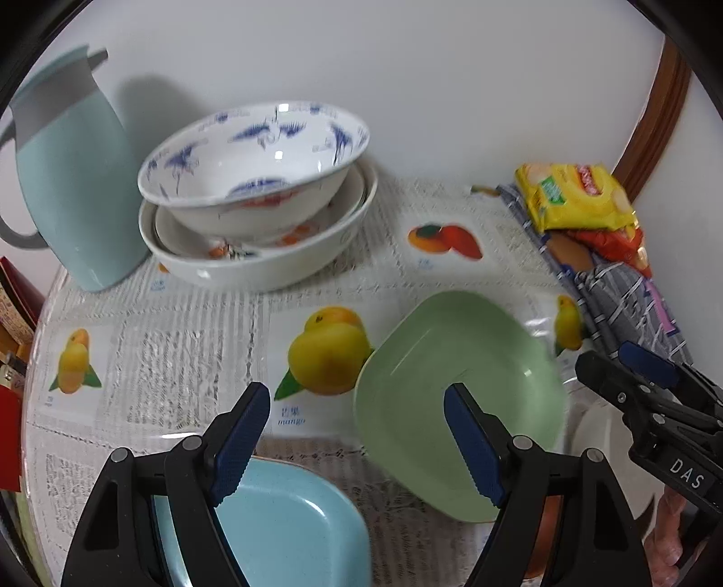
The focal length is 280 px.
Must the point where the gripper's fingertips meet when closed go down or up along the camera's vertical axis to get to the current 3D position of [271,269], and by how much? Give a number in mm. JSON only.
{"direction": "up", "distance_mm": 61}

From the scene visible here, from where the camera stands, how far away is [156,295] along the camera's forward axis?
0.197 m

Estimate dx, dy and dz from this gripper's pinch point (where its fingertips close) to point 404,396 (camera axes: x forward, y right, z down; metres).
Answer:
(0.045, 0.031, 0.019)

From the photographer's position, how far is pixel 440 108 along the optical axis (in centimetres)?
25.4

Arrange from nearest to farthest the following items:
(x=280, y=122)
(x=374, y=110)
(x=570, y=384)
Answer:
(x=570, y=384)
(x=280, y=122)
(x=374, y=110)

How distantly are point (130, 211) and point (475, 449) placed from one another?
0.302 metres

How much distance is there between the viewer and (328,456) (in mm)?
154

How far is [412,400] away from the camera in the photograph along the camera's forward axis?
17.6cm

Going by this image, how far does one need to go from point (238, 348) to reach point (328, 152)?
0.181 m

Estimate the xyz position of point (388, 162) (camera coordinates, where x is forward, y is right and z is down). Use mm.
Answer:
(313, 40, -193)

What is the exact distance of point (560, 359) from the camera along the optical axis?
0.210 metres

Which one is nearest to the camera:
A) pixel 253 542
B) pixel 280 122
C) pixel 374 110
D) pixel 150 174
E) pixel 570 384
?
pixel 253 542

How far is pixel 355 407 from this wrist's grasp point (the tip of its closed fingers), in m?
0.020

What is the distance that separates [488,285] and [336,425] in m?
0.183

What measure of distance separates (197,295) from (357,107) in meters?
0.254

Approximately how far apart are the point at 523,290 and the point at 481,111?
0.770 feet

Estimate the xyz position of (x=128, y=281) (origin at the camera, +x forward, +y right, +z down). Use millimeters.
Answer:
(202, -223, -33)

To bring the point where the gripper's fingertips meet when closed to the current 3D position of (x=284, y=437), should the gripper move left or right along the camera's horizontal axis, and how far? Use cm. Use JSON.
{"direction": "left", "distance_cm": 4.4}

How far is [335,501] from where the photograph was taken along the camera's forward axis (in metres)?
0.119

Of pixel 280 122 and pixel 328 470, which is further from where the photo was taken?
pixel 280 122

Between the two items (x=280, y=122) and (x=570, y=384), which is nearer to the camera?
(x=570, y=384)

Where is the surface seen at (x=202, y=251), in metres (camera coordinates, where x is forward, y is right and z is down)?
(0.183, -0.116, -0.047)

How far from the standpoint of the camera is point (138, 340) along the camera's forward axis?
173mm

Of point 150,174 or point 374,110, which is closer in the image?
point 150,174

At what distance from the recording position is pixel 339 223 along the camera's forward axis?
0.182 meters

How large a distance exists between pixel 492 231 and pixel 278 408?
0.948ft

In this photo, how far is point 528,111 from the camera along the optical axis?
0.252 m
